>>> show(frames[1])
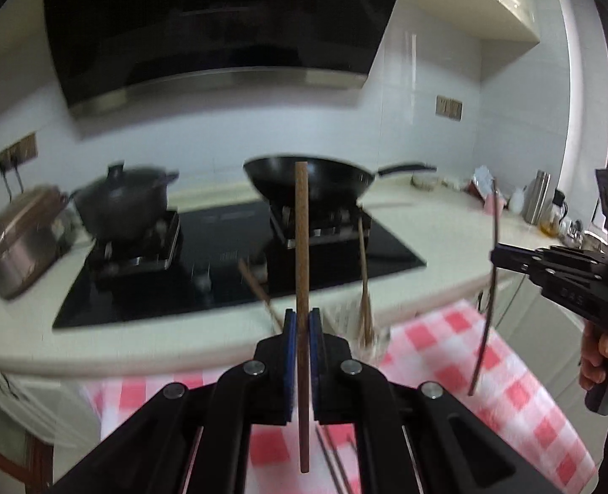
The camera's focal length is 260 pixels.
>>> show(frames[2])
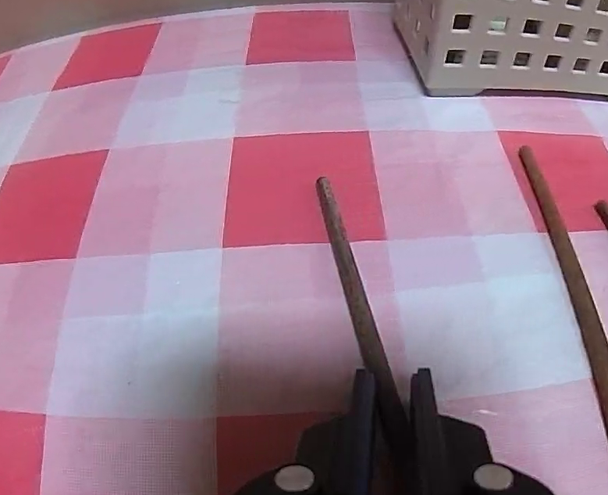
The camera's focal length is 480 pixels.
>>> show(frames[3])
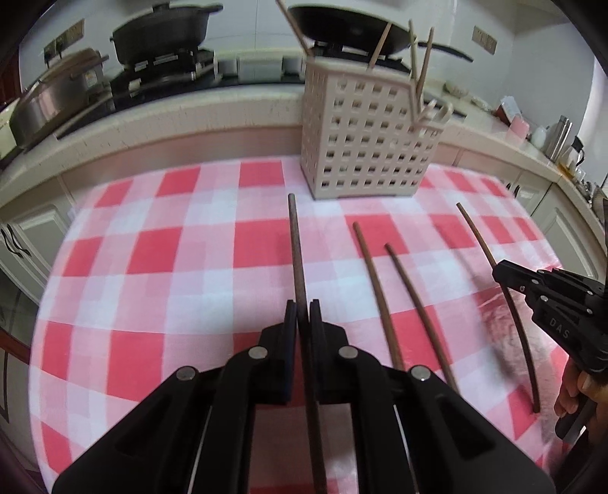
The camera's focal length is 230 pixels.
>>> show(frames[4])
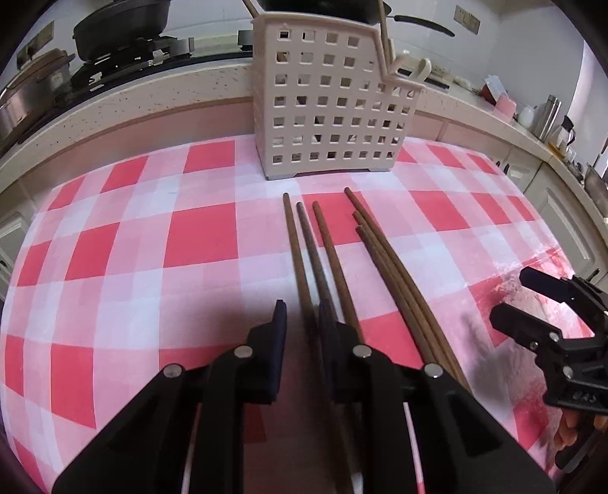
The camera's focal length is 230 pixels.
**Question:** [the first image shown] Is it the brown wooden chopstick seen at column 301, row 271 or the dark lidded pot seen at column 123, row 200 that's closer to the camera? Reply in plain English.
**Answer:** In the comparison between the brown wooden chopstick seen at column 301, row 271 and the dark lidded pot seen at column 123, row 200, the closer to the camera is the brown wooden chopstick.

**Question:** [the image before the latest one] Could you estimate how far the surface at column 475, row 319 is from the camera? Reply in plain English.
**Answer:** Seen from the camera, the surface at column 475, row 319 lies at a depth of 173 millimetres.

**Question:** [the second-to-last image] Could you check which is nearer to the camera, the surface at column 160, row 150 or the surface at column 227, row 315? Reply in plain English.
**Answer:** Checking the surface at column 160, row 150 against the surface at column 227, row 315, the one with less depth is the surface at column 227, row 315.

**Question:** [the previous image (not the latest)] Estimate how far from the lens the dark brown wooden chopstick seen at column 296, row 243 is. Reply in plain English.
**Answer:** The distance between the lens and the dark brown wooden chopstick seen at column 296, row 243 is 165 millimetres.

